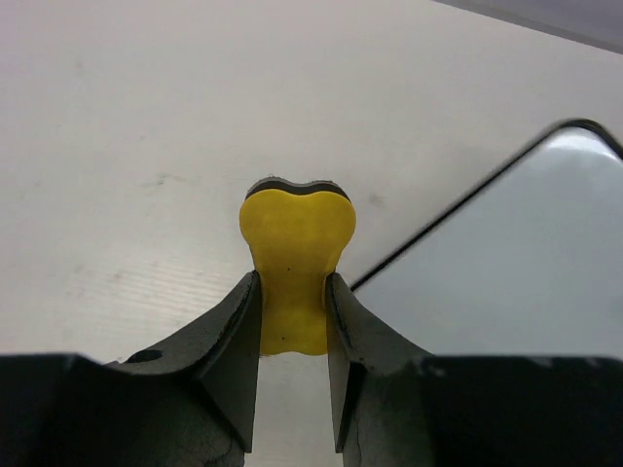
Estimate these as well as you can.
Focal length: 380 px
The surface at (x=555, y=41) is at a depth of 0.463 m.
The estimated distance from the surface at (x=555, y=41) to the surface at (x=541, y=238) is 0.349 m.
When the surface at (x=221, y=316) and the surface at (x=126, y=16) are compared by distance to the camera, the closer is the surface at (x=221, y=316).
